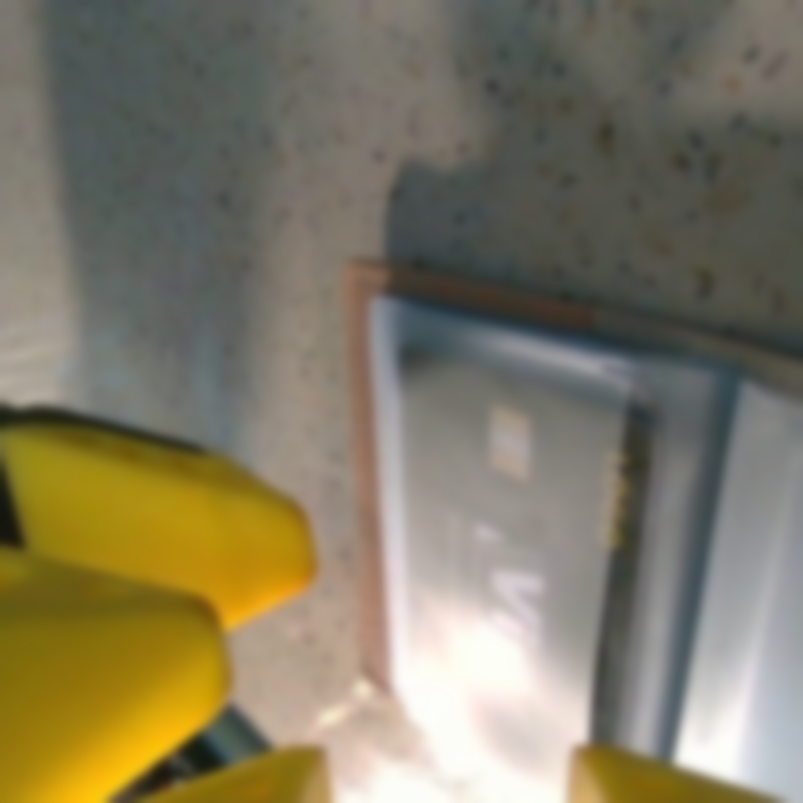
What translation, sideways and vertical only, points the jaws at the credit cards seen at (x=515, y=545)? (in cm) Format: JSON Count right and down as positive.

{"right_cm": 1.2, "down_cm": -0.5}

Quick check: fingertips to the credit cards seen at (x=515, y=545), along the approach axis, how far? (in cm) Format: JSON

{"value_cm": 4.8}

